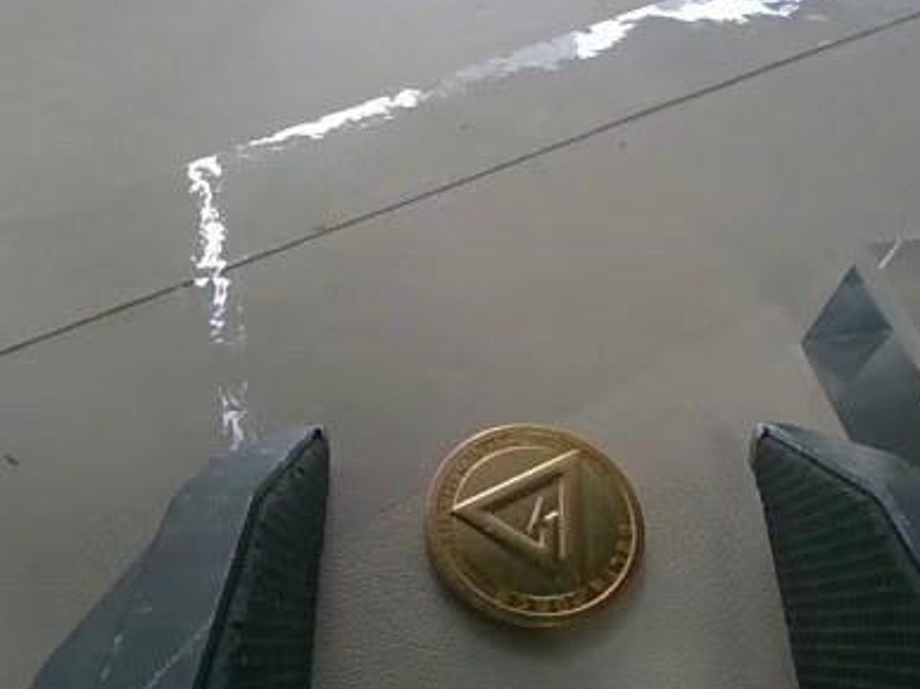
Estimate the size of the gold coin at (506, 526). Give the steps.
Real span ≈ 2.6 cm
Edges: (426, 526), (643, 526)
Span in the image = 643 − 426 = 217 px
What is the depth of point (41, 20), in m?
0.148
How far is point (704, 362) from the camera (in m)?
0.121
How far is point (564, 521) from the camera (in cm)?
10.2
